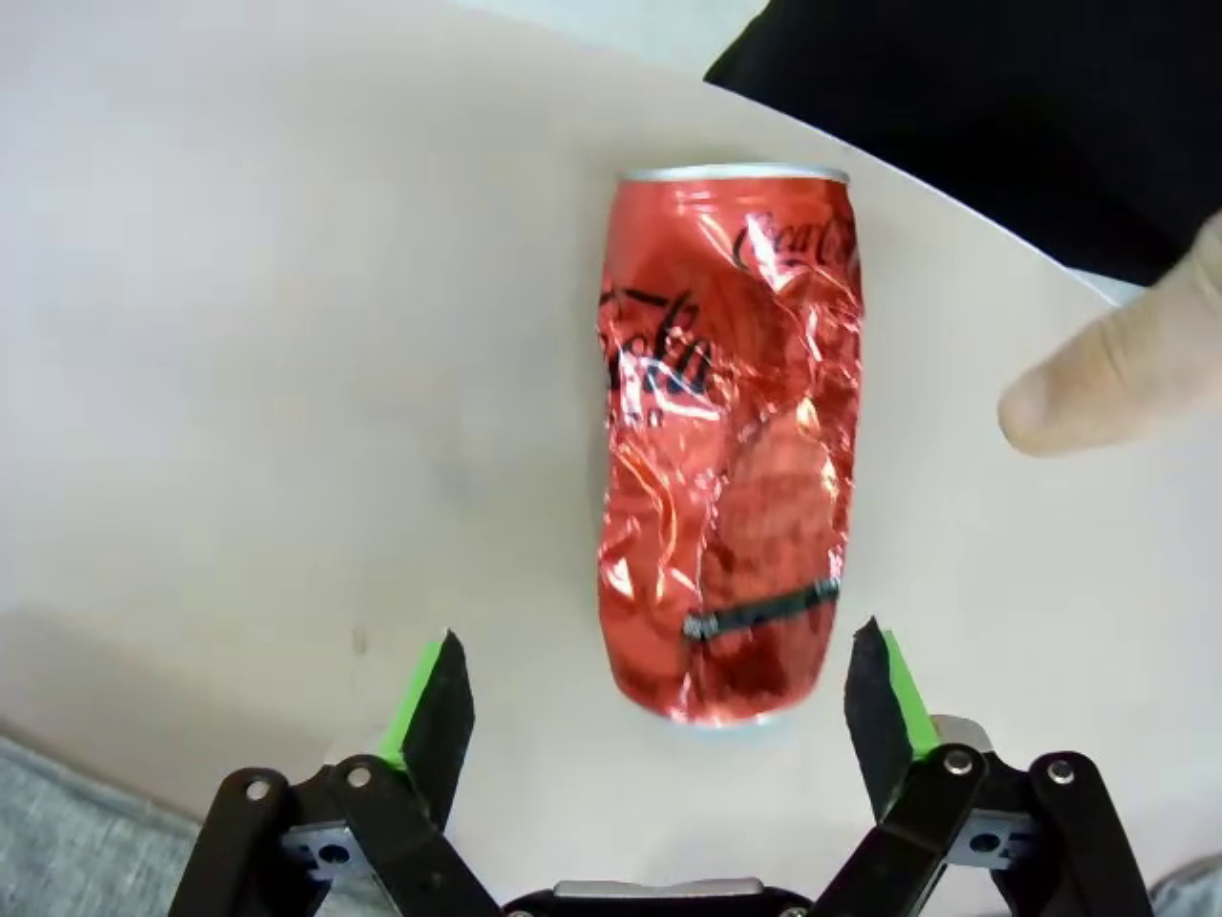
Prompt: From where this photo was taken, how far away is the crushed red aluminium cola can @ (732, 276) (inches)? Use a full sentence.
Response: The z-distance from the camera to the crushed red aluminium cola can @ (732, 276) is 5.0 inches.

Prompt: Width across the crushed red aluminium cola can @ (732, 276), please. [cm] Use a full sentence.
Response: From the image, the width of the crushed red aluminium cola can @ (732, 276) is estimated at 5.4 centimetres.

